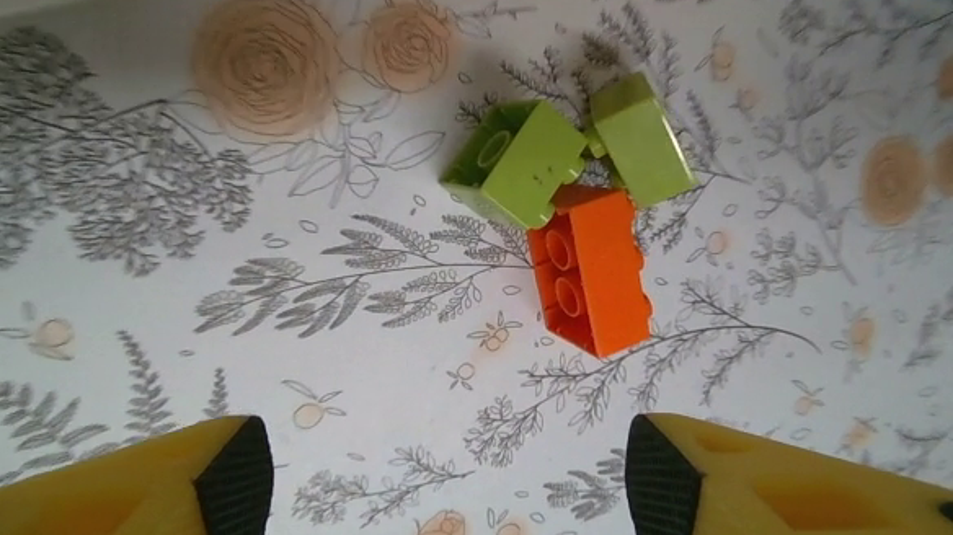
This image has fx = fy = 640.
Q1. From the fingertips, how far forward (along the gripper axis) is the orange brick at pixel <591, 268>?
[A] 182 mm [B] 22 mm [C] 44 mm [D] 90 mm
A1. D

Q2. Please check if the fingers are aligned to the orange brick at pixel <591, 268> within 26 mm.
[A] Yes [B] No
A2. B

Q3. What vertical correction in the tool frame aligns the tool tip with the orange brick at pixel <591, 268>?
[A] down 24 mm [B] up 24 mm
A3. A

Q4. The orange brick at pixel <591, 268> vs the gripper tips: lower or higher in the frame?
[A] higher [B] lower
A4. A

